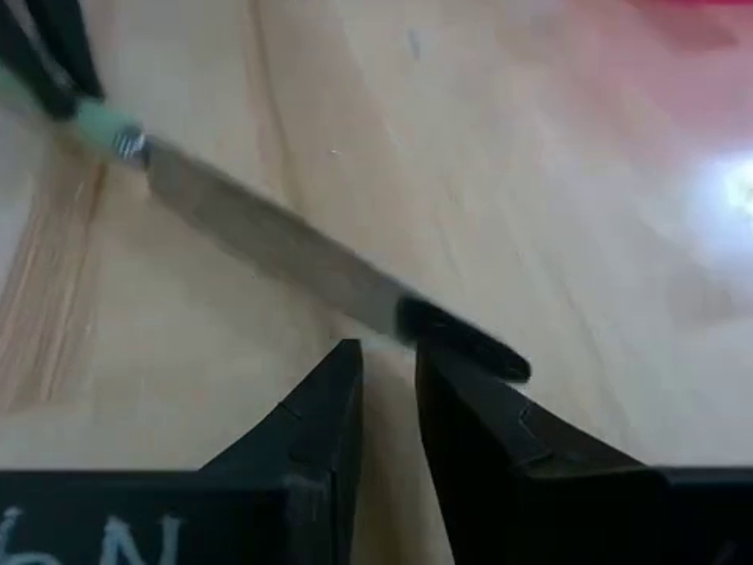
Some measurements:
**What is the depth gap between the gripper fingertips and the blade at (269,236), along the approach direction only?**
0.037 m

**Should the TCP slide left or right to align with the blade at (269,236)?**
left

